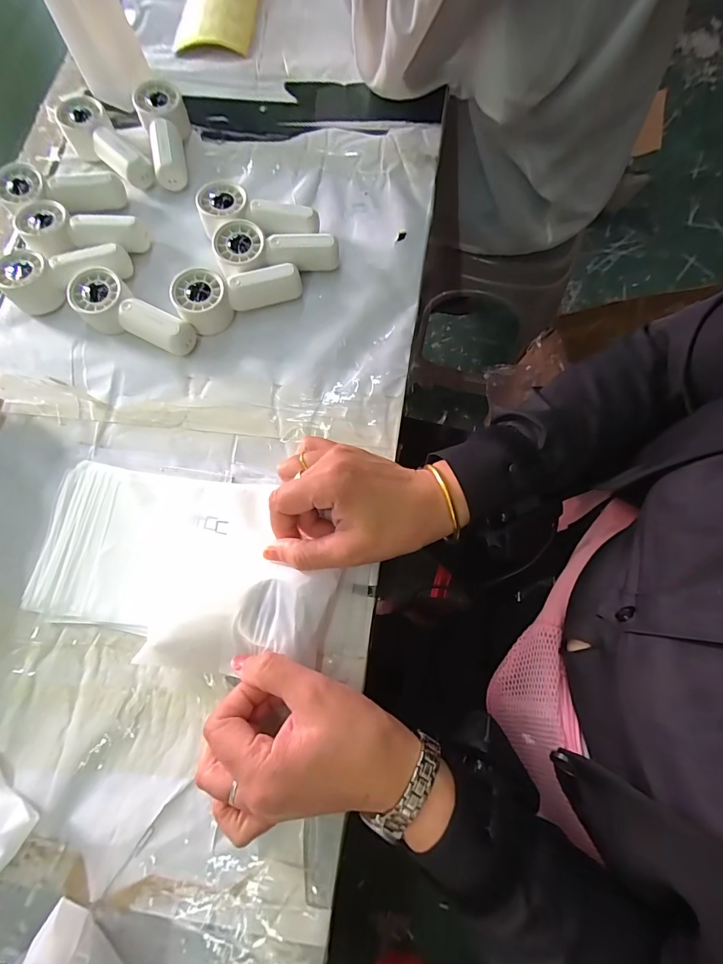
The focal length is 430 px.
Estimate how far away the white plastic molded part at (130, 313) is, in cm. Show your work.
Opposite edges: (72, 278), (186, 356)
Physical span ≈ 12.2 cm
Apparent span = √((186 − 72)² + (356 − 278)²) = 138 px
Distance from the camera = focal length × physical span ÷ apparent span = 430 × 12.2 ÷ 138 = 38.0 cm
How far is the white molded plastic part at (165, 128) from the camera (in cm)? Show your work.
Opposite edges: (150, 79), (183, 189)
Physical span ≈ 11.7 cm
Apparent span = √((183 − 150)² + (189 − 79)²) = 115 px
Distance from the camera = focal length × physical span ÷ apparent span = 430 × 11.7 ÷ 115 = 43.7 cm
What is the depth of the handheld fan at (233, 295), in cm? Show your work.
Opposite edges: (169, 297), (302, 291)
Physical span ≈ 11.9 cm
Apparent span = √((302 − 169)² + (297 − 291)²) = 133 px
Distance from the camera = focal length × physical span ÷ apparent span = 430 × 11.9 ÷ 133 = 38.5 cm
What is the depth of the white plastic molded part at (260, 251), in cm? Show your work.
Opposite edges: (212, 247), (338, 243)
Physical span ≈ 11.6 cm
Apparent span = √((338 − 212)² + (247 − 243)²) = 126 px
Distance from the camera = focal length × physical span ÷ apparent span = 430 × 11.6 ÷ 126 = 39.6 cm
